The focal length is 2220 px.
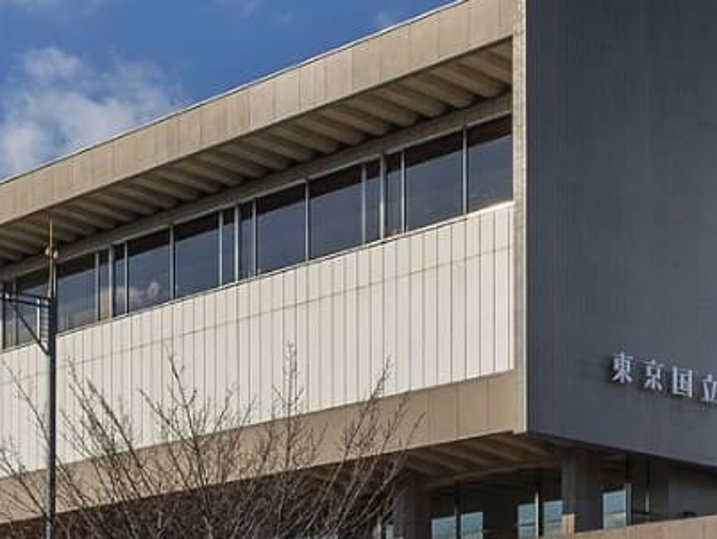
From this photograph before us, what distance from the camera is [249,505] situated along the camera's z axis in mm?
35540

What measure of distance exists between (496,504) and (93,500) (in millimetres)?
9491

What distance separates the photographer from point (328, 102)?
46.4 metres

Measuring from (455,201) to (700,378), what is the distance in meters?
6.29

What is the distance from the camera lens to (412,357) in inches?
1805

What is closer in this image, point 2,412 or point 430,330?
point 430,330

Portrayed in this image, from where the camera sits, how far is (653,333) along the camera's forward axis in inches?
1785

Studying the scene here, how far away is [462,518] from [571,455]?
4.45 m

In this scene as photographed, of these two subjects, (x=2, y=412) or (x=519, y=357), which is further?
(x=2, y=412)

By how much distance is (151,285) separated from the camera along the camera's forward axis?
53.2 meters

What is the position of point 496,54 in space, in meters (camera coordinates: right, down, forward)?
(2.71, -4.22, 44.07)

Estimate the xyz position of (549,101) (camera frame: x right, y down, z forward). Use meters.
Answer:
(3.72, -3.27, 43.52)

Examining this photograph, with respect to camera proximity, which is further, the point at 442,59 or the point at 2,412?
the point at 2,412

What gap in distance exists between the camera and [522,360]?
140 feet

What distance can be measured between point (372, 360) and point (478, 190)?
14.2ft

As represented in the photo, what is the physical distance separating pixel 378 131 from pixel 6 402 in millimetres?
14528

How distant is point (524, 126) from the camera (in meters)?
43.0

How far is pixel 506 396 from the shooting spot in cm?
4331

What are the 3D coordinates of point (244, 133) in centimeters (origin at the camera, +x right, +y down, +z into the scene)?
(-248, -294, 4833)

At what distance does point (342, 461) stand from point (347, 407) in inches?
281

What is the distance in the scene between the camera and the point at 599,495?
46.3 m
